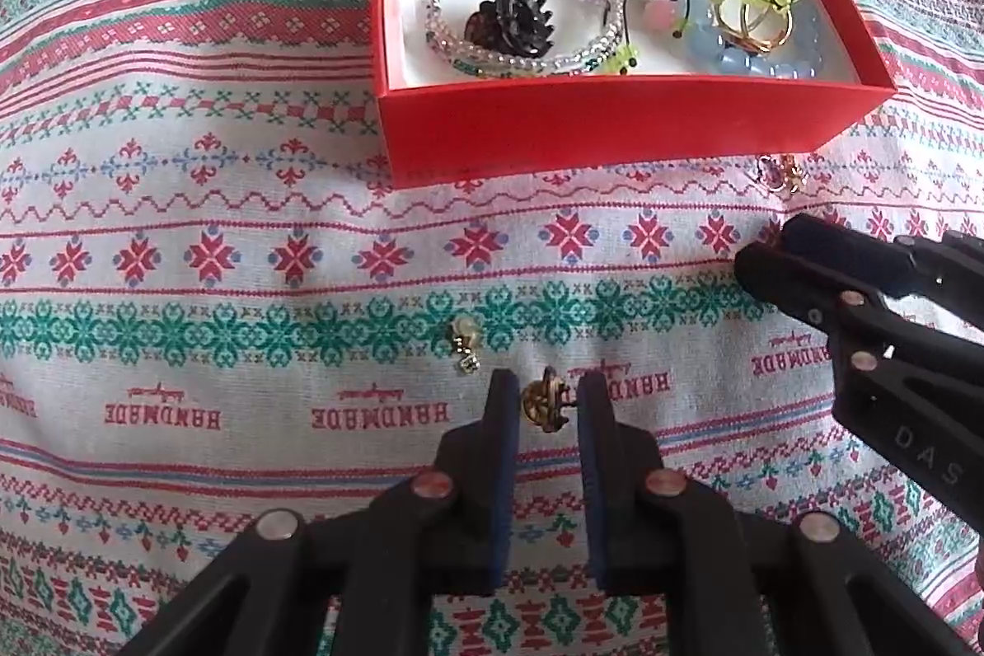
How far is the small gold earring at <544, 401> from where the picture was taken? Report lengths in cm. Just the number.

14.5

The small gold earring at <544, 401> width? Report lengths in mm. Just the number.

16

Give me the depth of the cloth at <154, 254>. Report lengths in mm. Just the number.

125

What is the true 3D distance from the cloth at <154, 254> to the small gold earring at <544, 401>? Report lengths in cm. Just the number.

13.2

